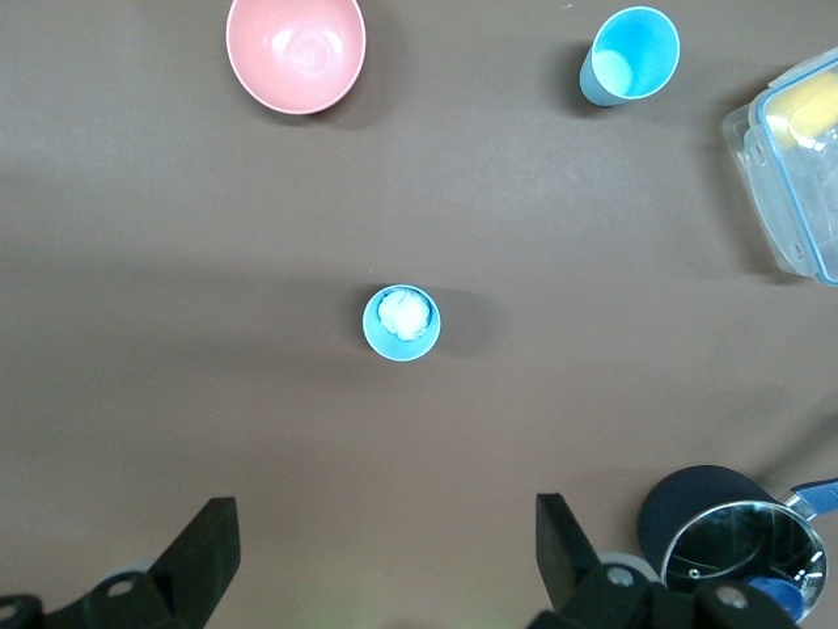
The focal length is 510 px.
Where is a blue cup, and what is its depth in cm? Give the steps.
Position in the image: (633, 58)
Opposite edges: (593, 41), (670, 79)
Size in pixels = √((670 − 593)² + (79 − 41)²) = 86 px
Physical size ≈ 8.4 cm
Depth = focal length × physical size ÷ size in pixels = 510 × 8.4 ÷ 86 = 49.8 cm
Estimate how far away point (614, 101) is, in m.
0.495
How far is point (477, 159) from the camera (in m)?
0.542
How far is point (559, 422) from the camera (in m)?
0.596
